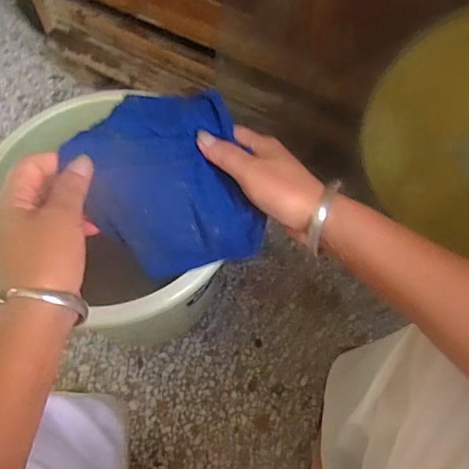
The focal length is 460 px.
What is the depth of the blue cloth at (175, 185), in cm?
37.2
